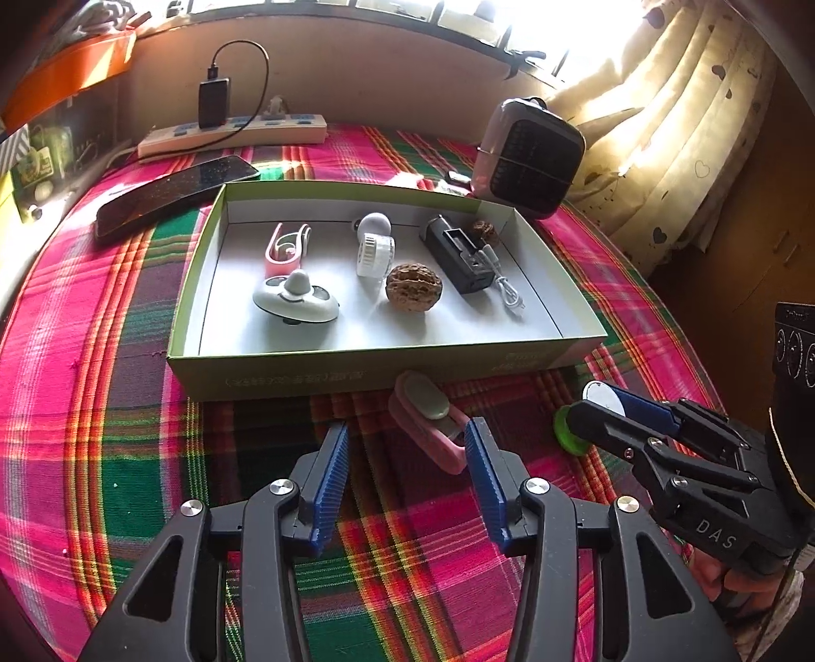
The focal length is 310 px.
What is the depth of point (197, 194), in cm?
19.5
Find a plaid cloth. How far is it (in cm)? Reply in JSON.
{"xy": [369, 601], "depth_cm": 9.4}
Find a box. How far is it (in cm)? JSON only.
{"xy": [273, 359], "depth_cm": 10.8}
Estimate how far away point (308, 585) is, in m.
0.092
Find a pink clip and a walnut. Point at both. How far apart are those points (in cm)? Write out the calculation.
Pink clip: pixel (420, 414), depth ≈ 12.8 cm
Walnut: pixel (411, 285), depth ≈ 16.9 cm
Offset across the image ≈ 6.1 cm
Depth offset = 16.9 - 12.8 = 4.1 cm
Total distance = √(offset across the image² + depth offset²) = √(6.1² + 4.1²) = 7.3 cm
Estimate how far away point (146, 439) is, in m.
0.102
